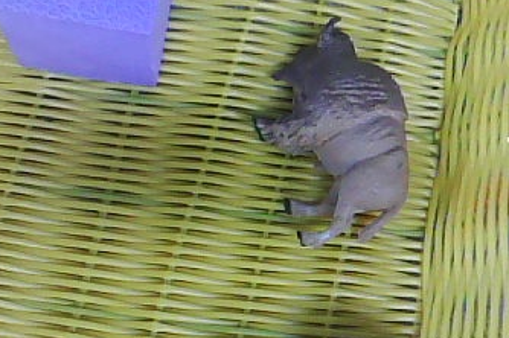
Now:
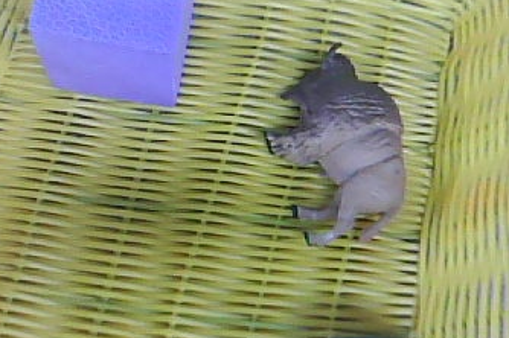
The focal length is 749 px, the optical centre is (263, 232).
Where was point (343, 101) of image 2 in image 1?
[341, 85]
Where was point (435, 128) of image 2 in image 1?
[441, 112]
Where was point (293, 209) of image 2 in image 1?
[285, 203]
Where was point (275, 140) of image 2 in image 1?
[265, 128]
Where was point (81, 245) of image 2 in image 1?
[54, 243]
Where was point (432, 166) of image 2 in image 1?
[437, 155]
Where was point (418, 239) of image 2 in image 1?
[422, 237]
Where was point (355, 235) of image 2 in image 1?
[354, 232]
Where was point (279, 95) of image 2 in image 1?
[270, 74]
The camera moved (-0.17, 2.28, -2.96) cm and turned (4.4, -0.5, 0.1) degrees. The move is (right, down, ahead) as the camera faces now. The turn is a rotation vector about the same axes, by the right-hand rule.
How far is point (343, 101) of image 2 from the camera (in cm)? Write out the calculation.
In image 1: (341, 85)
Lens distortion: small
With the camera's turn undone = (341, 85) rotated by (-4.4, 0.5, -0.1) degrees = (346, 144)
Disparity in y = 144 - 101 = 43 px
Pixels from centre = 144 - 232 = -88 px
Depth = (focal length * move down - pixels from centre * move ahead) / disparity = (749 * 2.28 - (-88) * (-2.96)) / 43 = (1707.72 - 260.48) / 43 = 1447.24 / 43 = 33.7 cm
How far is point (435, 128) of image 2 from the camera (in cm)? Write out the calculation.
In image 1: (441, 112)
Lens distortion: small
With the camera's turn undone = (441, 112) rotated by (-4.4, 0.5, -0.1) degrees = (446, 170)
Disparity in y = 170 - 128 = 42 px
Pixels from centre = 170 - 232 = -62 px
Depth = (focal length * move down - pixels from centre * move ahead) / disparity = (749 * 2.28 - (-62) * (-2.96)) / 42 = (1707.72 - 183.52) / 42 = 1524.2 / 42 = 36.3 cm
